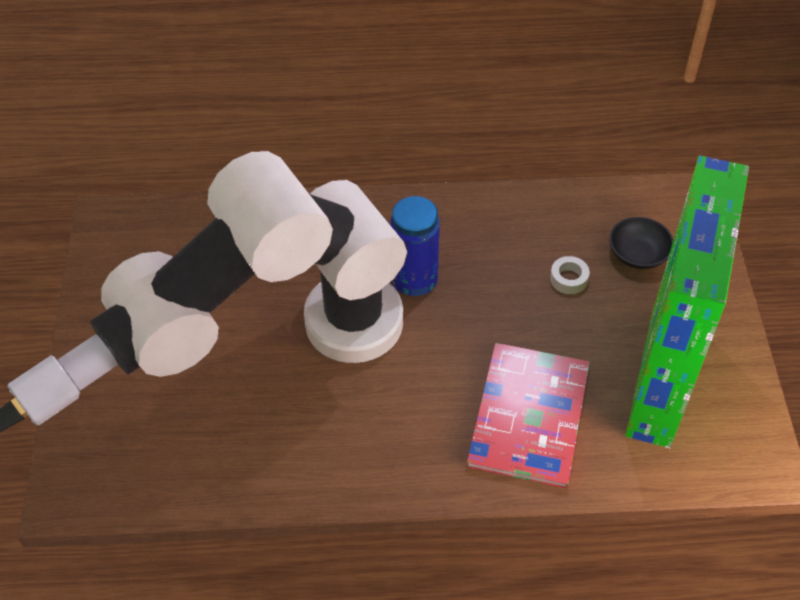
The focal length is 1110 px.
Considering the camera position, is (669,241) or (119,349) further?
(669,241)

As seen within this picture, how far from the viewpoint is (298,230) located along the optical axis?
1.199m

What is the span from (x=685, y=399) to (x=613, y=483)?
5.68 inches

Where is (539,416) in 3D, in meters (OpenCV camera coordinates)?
(0.175, 0.146, 1.396)

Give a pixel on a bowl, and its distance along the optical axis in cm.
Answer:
(641,242), 157.4 cm

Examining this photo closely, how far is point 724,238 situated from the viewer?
1.190 meters

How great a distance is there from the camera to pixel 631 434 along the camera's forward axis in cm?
138.3

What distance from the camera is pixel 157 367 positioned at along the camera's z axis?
128.6 centimetres

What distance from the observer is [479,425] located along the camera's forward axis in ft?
4.558

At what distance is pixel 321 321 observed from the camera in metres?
1.459

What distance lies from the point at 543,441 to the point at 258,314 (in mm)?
423

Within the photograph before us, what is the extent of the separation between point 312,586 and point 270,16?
1.574 m

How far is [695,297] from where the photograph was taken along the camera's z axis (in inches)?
45.04

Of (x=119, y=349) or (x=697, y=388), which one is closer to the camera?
(x=119, y=349)

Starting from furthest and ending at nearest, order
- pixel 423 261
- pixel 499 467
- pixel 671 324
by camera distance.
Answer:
pixel 423 261
pixel 499 467
pixel 671 324

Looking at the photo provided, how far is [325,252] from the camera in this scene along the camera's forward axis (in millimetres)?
1283

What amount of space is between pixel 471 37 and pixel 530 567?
1.441m

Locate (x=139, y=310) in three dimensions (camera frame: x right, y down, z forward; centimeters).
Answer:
(-29.5, 1.2, 125.7)
